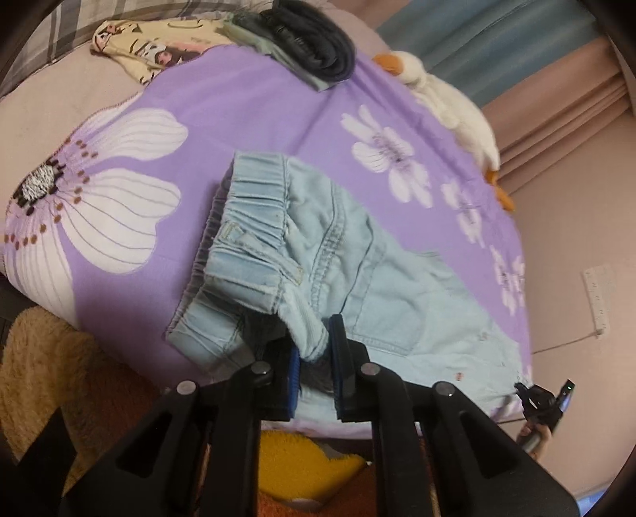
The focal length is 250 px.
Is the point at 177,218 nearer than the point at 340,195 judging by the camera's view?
Yes

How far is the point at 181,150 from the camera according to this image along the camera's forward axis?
0.514 feet

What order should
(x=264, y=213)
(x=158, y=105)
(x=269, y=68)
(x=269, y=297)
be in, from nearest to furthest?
(x=269, y=297) → (x=264, y=213) → (x=158, y=105) → (x=269, y=68)

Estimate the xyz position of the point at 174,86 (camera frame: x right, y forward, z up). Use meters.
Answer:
(-0.142, 0.162, 0.171)

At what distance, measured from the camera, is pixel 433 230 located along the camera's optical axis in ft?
1.240

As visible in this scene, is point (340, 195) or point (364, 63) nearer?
point (340, 195)

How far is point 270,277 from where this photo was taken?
10.2 cm

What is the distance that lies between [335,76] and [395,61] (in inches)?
18.08

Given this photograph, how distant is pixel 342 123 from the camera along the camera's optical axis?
338 mm

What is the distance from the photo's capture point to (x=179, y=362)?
0.117m

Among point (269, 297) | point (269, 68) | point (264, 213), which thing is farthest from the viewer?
point (269, 68)

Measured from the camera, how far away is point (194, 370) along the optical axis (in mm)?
119

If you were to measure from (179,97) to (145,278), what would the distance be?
6.95 inches

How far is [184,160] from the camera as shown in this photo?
155mm

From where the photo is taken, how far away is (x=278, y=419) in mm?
65

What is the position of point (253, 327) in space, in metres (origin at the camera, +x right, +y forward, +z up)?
(-0.033, 0.118, -0.034)

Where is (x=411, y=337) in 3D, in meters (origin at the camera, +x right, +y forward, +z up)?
(0.086, 0.208, -0.071)

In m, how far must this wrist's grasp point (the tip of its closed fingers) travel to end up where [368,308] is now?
0.061

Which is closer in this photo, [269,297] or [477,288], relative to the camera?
[269,297]

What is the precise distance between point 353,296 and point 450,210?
0.447 m

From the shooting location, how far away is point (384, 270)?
19.0 centimetres

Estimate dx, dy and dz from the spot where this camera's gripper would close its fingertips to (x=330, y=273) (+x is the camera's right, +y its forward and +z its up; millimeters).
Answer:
(8, 29, 27)

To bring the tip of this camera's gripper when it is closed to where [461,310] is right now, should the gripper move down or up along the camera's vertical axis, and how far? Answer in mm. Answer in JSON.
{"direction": "down", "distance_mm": 31}

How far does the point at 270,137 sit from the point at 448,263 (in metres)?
0.327

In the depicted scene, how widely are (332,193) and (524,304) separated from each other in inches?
42.80

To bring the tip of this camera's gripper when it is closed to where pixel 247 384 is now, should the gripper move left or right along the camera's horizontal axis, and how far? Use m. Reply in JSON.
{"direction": "left", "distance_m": 0.023}

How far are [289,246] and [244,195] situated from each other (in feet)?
0.126
